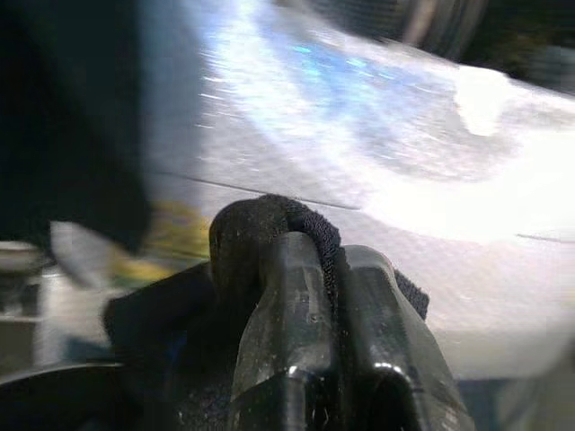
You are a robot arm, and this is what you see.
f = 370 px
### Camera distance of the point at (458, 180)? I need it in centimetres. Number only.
26.8

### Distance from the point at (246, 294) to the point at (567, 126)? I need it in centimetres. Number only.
30.2

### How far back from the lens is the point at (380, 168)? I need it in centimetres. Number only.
25.3

